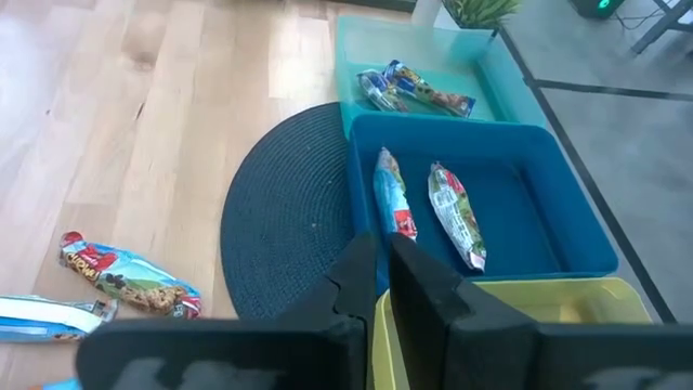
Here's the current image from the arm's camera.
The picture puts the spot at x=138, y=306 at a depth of 29 centimetres.
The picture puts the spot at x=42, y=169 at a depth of 35 centimetres.
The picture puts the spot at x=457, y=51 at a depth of 56 centimetres.
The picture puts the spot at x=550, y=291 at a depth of 35 centimetres.
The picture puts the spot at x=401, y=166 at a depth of 45 centimetres.
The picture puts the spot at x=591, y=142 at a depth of 216 centimetres.
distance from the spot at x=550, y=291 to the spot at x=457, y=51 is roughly 39 centimetres
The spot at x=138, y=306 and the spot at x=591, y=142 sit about 257 centimetres from each other.
